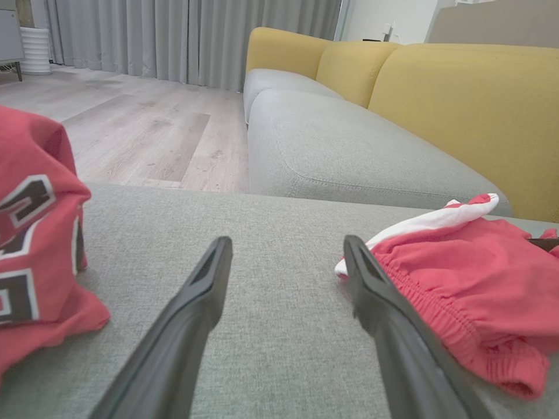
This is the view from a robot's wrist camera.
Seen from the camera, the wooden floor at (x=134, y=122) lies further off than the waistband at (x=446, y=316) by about one hundred fifty-six centimetres.
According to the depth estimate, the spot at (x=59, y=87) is two hundred nineteen centimetres from the camera.
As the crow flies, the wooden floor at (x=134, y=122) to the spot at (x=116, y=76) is one hundred sixty-six centimetres.
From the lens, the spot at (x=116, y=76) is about two hundred ninety-two centimetres away.
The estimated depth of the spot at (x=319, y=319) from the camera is eighteen centimetres.
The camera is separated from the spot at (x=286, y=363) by fifteen centimetres.
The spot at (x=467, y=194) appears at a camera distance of fifty-nine centimetres.
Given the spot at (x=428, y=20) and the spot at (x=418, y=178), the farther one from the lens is the spot at (x=428, y=20).
